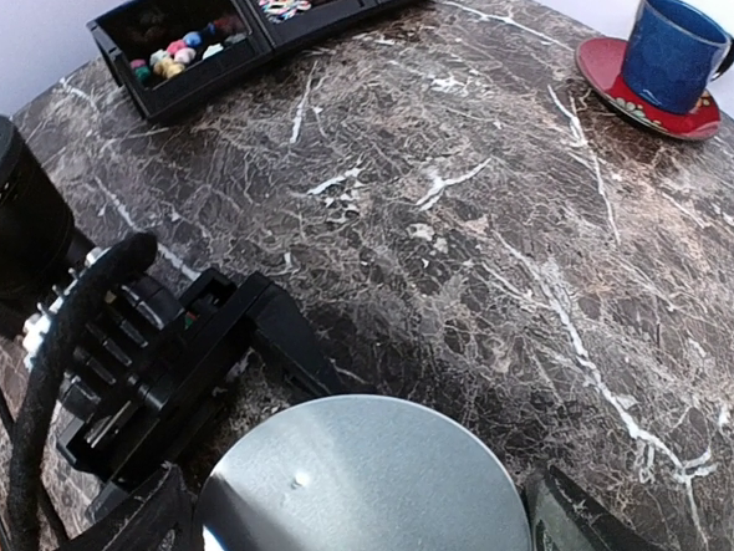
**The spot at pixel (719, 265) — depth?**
9.2 in

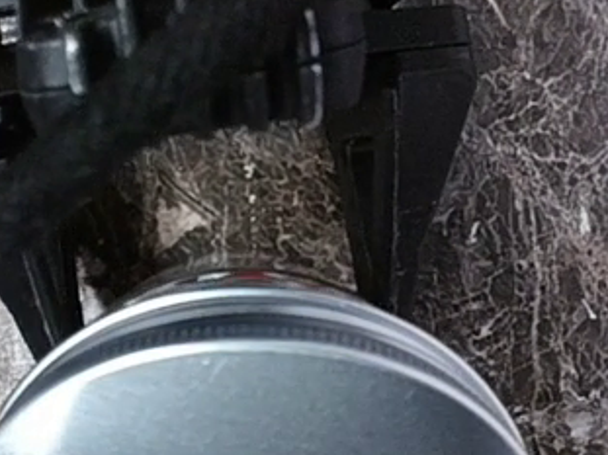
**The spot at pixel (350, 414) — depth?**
2.9 in

